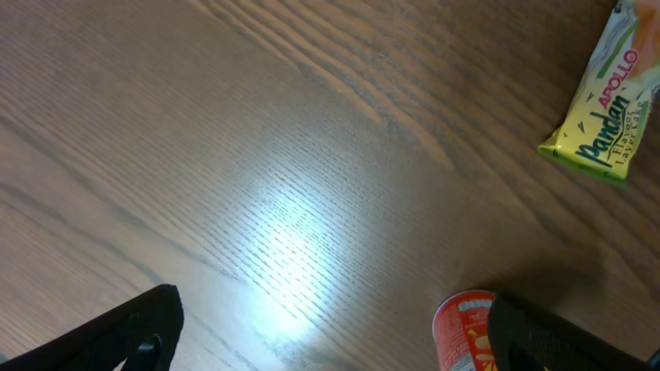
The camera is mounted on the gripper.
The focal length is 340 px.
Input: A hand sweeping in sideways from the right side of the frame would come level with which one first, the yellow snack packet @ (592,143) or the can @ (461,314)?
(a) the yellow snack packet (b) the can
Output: a
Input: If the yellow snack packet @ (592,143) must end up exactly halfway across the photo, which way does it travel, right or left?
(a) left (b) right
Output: a
